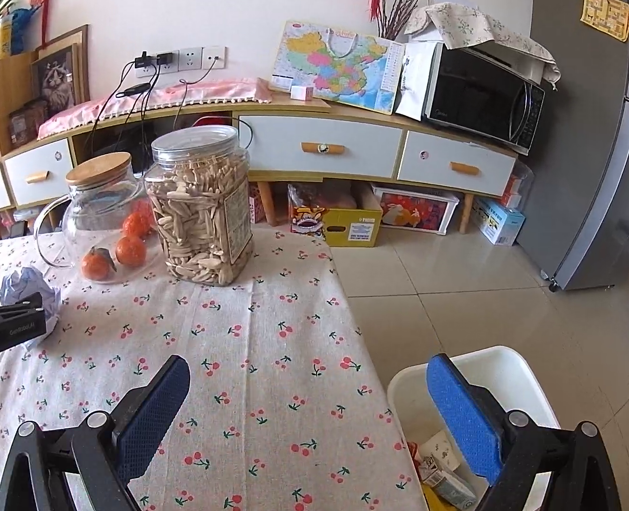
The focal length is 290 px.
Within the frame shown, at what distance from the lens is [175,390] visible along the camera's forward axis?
8.7cm

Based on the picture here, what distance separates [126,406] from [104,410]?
17.6 centimetres

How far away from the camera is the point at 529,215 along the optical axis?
99.3cm

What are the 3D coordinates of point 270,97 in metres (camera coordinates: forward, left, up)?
(0.756, 0.126, 0.460)

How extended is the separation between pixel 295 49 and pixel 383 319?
2.953ft

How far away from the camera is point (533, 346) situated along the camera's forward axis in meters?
0.661

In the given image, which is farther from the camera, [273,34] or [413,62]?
[273,34]

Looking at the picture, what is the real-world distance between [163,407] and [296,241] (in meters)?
0.310

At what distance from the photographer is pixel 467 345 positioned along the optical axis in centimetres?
66.0

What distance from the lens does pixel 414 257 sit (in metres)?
0.930

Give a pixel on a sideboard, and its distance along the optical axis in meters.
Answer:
(324, 148), 0.805 meters

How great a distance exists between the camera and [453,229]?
3.637 feet

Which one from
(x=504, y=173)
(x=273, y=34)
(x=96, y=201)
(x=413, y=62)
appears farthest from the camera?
(x=504, y=173)

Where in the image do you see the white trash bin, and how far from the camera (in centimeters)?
(519,385), 30.4 centimeters

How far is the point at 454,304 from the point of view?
77.3cm

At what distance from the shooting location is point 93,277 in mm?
272

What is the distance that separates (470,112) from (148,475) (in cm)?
102.4

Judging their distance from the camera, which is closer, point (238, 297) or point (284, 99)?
point (238, 297)

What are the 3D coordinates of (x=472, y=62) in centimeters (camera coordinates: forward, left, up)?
(61.7, -45.2, 56.5)
